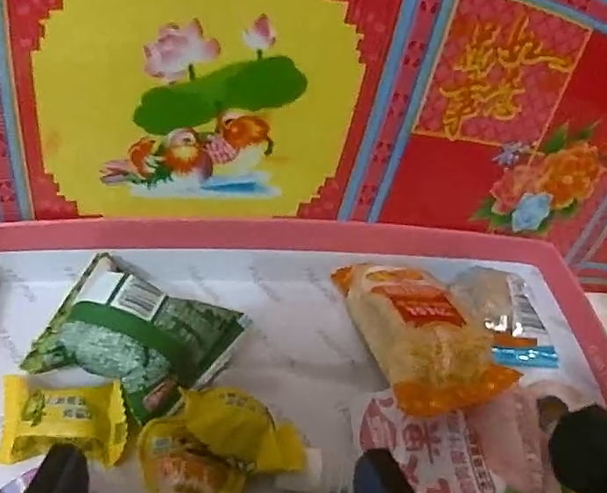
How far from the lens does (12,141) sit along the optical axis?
0.174m

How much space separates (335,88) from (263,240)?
7.5 cm

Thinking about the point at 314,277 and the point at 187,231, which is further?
the point at 314,277

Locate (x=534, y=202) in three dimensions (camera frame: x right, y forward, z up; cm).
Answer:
(11.6, 25.1, 2.4)

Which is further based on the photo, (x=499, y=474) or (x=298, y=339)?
(x=298, y=339)

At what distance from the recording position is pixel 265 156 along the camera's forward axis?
20.6cm

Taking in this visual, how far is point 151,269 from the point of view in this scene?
0.224 m

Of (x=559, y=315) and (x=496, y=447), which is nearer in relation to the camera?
(x=496, y=447)

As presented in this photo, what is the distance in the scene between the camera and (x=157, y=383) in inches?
6.63

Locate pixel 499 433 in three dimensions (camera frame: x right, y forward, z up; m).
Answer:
(0.071, 0.171, -0.062)

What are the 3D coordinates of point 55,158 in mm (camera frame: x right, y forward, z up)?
(-91, 184, 35)

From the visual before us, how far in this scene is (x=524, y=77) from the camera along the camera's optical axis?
0.200 metres

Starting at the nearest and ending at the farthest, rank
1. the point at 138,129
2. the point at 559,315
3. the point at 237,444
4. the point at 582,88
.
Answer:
1. the point at 237,444
2. the point at 138,129
3. the point at 582,88
4. the point at 559,315

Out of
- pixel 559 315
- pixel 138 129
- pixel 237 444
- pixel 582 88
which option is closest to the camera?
pixel 237 444

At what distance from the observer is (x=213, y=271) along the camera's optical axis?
23.3 centimetres

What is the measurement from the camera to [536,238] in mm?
270

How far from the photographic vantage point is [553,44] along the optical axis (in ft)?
0.620

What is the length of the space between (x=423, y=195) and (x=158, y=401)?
5.63 inches

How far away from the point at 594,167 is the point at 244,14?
0.184 meters

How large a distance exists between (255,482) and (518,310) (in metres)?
0.135

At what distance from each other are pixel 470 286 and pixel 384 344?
0.241 feet

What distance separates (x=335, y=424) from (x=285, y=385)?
0.025 m

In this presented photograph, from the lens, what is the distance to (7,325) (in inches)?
7.59
